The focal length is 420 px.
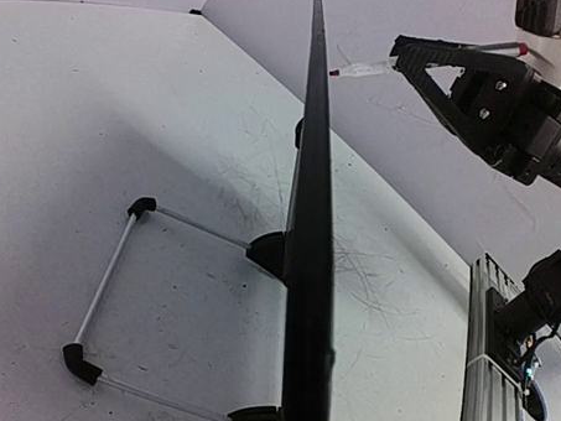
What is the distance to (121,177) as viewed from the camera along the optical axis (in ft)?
1.11

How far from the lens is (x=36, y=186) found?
27.4 cm

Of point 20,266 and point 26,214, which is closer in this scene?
point 20,266

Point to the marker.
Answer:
(362, 67)

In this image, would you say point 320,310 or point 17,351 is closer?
point 320,310

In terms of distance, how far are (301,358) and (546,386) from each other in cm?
69.9

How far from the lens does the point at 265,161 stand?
51.2 centimetres

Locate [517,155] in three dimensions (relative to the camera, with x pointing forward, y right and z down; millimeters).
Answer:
(232, 146, -35)

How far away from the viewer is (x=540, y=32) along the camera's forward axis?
21.5cm

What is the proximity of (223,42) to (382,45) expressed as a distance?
293mm

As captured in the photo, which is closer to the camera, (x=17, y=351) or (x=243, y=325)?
(x=17, y=351)

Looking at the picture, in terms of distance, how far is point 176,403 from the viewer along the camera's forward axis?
8.98 inches

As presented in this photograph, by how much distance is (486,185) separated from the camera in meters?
0.69

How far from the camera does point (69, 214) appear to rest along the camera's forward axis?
0.909 ft

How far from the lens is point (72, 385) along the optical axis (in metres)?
0.20

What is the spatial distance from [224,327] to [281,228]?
0.16m

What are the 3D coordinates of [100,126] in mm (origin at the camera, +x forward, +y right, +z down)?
(366, -168, -78)

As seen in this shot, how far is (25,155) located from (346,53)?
596 millimetres
